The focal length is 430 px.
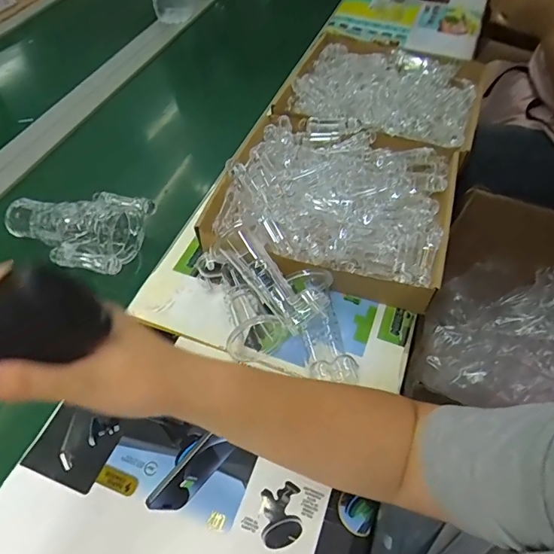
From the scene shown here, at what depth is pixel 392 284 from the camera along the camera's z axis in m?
0.495

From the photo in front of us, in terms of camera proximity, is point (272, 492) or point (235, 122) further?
point (235, 122)

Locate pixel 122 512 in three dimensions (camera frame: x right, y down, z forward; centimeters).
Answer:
(-14.5, 22.0, 40.1)

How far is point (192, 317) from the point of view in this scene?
1.726 feet

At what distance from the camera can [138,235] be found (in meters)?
0.606

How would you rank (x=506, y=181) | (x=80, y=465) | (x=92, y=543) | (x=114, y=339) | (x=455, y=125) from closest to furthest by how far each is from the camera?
(x=114, y=339) → (x=92, y=543) → (x=80, y=465) → (x=455, y=125) → (x=506, y=181)

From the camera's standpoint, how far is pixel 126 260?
0.573 metres

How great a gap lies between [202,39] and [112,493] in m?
1.121

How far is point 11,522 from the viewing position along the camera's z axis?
1.284ft

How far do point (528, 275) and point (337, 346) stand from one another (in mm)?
635

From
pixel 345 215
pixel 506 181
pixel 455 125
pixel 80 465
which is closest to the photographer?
pixel 80 465

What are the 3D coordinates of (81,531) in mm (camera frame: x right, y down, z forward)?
(-178, 232, 391)

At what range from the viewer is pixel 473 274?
3.024ft

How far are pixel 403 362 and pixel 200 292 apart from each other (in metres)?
0.260

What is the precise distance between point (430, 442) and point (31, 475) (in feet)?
1.219

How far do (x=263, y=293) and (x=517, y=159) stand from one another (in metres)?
0.729

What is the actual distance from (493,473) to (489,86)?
114.6cm

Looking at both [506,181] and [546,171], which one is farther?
[506,181]

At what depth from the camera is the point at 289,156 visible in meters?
0.605

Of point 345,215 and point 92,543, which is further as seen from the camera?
point 345,215

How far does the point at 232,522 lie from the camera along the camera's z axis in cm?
39.5

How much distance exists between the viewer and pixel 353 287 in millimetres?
525

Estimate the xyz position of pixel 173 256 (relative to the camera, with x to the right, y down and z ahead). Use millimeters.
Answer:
(-140, -28, 578)
